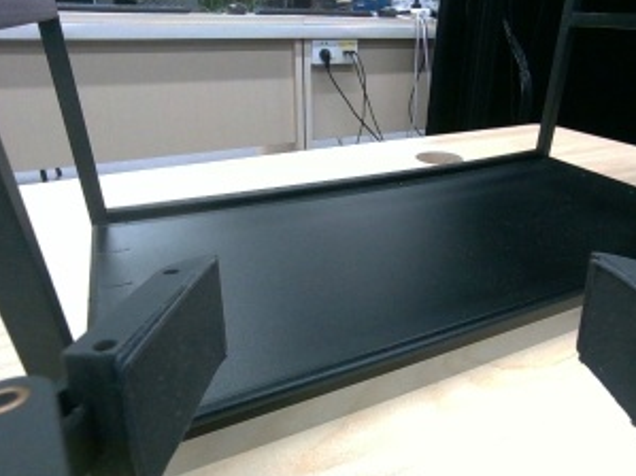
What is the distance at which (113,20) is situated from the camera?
118.5cm

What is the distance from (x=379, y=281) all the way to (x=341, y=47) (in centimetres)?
132.2

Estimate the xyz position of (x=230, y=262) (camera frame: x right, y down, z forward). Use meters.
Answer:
(-0.041, 0.012, 0.227)

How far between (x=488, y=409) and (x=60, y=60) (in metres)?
0.251

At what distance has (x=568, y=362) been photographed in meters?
0.166

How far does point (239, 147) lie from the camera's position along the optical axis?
1.408 meters

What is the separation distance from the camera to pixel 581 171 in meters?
0.339

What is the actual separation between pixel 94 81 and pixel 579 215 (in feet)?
3.996

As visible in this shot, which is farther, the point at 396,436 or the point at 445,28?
the point at 445,28

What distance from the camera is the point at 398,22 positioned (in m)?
1.451

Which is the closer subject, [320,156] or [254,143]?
[320,156]

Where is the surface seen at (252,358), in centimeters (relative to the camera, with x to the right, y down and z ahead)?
(-2.3, 4.3, 16.8)

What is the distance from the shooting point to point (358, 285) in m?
0.206

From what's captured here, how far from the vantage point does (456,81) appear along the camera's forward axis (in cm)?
132.6

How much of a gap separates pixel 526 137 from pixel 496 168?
0.174 m

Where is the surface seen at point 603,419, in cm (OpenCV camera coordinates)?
(9.5, 6.1, 14.3)

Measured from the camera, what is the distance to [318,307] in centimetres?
19.4

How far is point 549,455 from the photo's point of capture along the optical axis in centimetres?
13.3

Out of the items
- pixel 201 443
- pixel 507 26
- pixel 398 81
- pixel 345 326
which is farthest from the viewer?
pixel 398 81

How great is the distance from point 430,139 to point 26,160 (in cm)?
118.4

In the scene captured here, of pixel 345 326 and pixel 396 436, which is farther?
pixel 345 326

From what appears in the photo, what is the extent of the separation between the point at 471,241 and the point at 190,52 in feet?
3.881

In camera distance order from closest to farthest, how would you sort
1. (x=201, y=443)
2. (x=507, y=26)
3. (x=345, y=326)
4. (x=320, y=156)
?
(x=201, y=443), (x=345, y=326), (x=320, y=156), (x=507, y=26)
